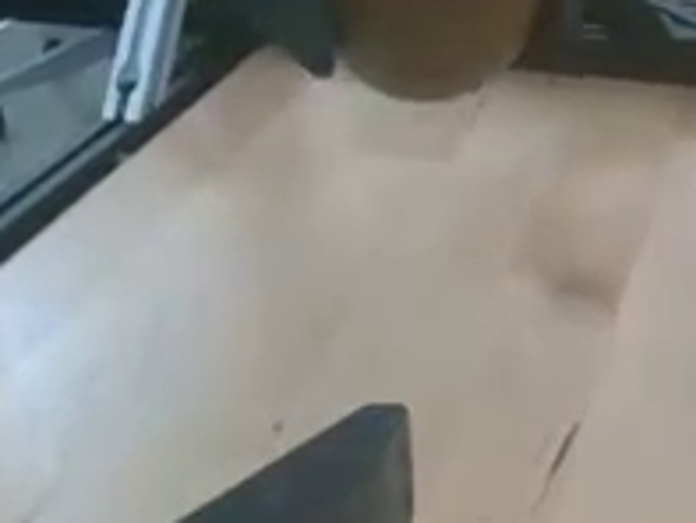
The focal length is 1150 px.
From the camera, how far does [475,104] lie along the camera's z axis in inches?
22.16

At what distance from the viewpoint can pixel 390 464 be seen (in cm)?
9.9

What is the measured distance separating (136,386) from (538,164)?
205 mm

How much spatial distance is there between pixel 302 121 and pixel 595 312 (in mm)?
208

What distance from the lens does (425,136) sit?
535mm

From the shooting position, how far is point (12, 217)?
0.49 m

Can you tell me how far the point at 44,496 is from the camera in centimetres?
35.1

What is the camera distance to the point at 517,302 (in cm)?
41.4

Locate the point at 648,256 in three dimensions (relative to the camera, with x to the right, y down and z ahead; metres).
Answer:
(0.116, -0.002, 0.432)

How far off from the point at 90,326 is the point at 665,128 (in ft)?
0.89

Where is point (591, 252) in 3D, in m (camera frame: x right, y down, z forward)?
(0.095, -0.004, 0.438)

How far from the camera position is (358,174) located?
0.51 metres

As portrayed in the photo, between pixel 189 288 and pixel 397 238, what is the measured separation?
8.1 centimetres

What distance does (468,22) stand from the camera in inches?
9.45

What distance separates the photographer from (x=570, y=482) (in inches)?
13.05

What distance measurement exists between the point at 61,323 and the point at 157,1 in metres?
0.21

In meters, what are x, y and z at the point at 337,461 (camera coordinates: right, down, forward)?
(0.000, 0.016, 0.096)
